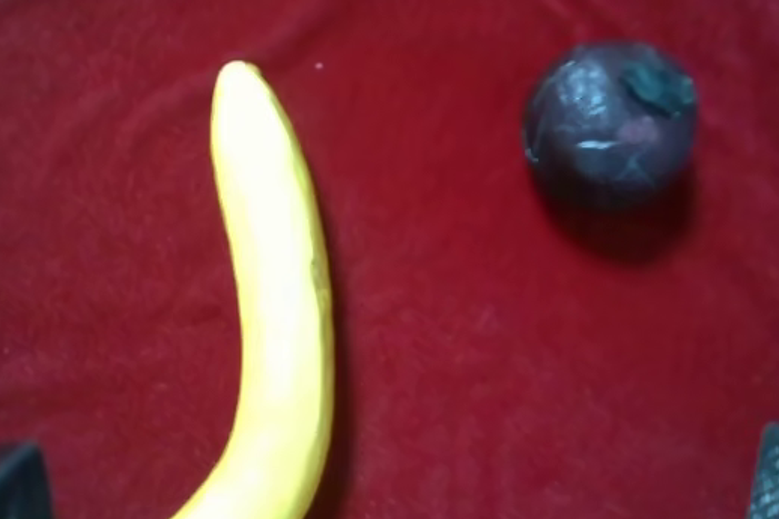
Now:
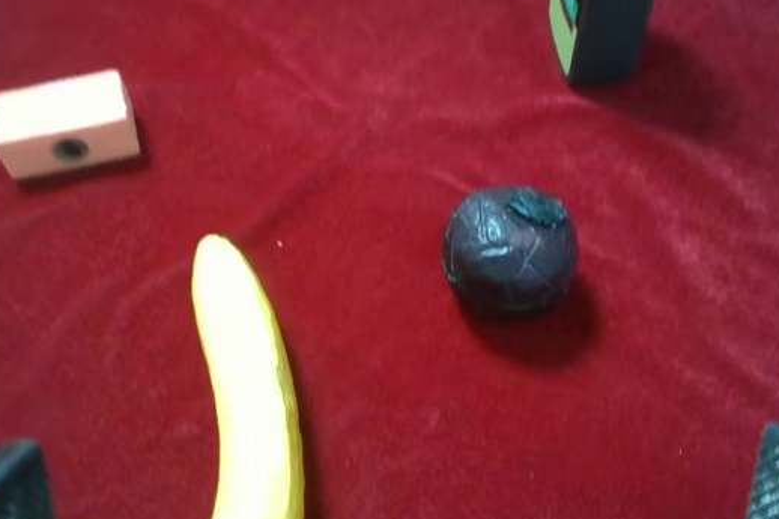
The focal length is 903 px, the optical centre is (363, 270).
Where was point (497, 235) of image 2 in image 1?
[602, 122]
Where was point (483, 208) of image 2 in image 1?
[589, 79]
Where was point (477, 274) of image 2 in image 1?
[568, 167]
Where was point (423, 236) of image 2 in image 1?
[496, 75]
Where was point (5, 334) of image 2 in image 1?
out of view
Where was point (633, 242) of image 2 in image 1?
[753, 109]
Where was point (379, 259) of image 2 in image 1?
[439, 102]
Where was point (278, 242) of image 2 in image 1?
[317, 65]
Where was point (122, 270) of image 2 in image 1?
[121, 81]
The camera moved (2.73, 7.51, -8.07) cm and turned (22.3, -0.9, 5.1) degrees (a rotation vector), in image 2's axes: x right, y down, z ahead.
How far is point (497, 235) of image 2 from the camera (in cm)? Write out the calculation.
Same point in image 1: (602, 122)
Lens distortion: small
Without the rotation = (602, 122) rotated by (-22.3, 0.9, -5.1) degrees = (621, 456)
Shift in y = 456 - 235 = 221 px
Pixels from centre = 456 - 270 = 186 px
Depth = (focal length × move down - pixels from centre × move ahead) / shift = (903 × 7.51 - 186 × (-8.07)) / 221 = (6781.53 - (-1501.02)) / 221 = 8282.55 / 221 = 37.5 cm
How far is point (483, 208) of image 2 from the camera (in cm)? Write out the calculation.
Same point in image 1: (589, 79)
Lens distortion: small
Without the rotation = (589, 79) rotated by (-22.3, 0.9, -5.1) degrees = (600, 414)
Shift in y = 414 - 208 = 206 px
Pixels from centre = 414 - 270 = 144 px
Depth = (focal length × move down - pixels from centre × move ahead) / shift = (903 × 7.51 - 144 × (-8.07)) / 206 = (6781.53 - (-1162.08)) / 206 = 7943.61 / 206 = 38.6 cm
